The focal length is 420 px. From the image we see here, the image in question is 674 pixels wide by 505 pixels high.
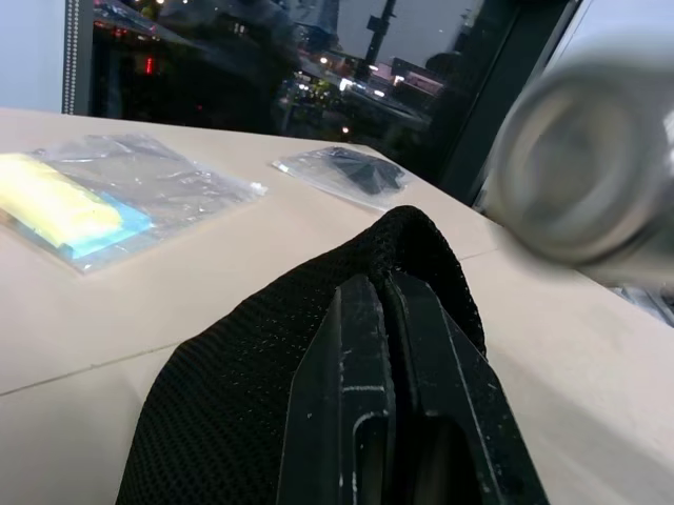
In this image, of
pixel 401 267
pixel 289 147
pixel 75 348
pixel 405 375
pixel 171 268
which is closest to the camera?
pixel 405 375

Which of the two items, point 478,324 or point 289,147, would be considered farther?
point 289,147

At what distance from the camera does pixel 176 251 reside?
1.092 ft

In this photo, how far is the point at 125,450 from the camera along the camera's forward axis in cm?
18.6

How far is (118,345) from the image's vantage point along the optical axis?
23.5 cm

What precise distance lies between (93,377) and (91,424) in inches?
1.13

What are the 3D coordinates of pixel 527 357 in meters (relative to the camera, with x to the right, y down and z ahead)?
(0.177, 0.096, 0.386)

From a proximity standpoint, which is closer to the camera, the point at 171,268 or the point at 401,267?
the point at 401,267

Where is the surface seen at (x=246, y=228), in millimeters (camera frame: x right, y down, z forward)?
(-88, -25, 409)

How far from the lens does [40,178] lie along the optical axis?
322mm

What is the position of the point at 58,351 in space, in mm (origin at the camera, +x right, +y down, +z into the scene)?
(-147, 52, 217)

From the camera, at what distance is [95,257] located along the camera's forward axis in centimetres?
29.3

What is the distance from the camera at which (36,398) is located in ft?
0.63

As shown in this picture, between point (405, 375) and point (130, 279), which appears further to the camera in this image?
point (130, 279)

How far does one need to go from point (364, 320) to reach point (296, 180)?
531mm

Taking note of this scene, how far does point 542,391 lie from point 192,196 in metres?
0.37

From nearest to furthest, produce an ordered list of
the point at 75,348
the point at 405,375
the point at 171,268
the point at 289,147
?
the point at 405,375 < the point at 75,348 < the point at 171,268 < the point at 289,147

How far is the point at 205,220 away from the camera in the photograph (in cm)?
39.3

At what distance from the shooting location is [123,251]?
30.8 centimetres

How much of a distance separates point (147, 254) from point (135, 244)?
0.01 meters

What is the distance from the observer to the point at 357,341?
65 mm

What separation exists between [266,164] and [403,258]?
518 mm

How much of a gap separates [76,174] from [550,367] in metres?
0.47
